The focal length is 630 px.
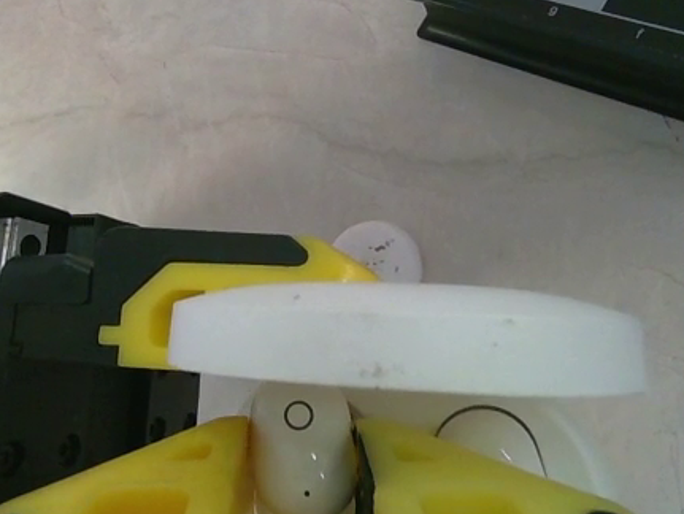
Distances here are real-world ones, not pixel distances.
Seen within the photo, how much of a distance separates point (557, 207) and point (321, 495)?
0.257m

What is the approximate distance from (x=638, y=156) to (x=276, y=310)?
0.285 m

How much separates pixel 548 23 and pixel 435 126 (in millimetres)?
78

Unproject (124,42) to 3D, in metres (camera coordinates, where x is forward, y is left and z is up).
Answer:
(0.446, 0.163, 0.161)

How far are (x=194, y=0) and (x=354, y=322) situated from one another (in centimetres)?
42.9

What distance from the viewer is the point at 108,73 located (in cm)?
44.2

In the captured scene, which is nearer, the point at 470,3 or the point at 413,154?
the point at 470,3

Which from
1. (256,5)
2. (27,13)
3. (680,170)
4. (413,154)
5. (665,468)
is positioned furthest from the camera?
(27,13)

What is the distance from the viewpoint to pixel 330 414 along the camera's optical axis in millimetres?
88

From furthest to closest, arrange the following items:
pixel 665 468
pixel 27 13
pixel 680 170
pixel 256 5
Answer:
pixel 27 13
pixel 256 5
pixel 680 170
pixel 665 468

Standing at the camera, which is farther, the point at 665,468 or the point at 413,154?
the point at 413,154

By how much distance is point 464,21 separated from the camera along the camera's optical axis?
1.074 feet

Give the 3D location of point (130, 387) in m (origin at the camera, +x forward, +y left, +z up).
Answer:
(0.146, 0.050, -0.031)

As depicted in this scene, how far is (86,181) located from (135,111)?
0.196 feet

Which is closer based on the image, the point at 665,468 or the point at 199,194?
the point at 665,468

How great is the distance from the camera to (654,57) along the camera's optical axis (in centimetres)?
27.5

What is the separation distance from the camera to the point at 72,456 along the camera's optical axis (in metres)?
0.130

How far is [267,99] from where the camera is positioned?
387mm

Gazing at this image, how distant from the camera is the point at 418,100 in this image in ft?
1.155

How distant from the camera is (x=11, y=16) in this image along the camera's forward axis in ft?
1.644

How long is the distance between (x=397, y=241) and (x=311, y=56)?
0.146m

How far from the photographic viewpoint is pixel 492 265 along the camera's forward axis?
31.4 centimetres

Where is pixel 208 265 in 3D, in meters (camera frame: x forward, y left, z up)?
(0.112, 0.024, -0.002)
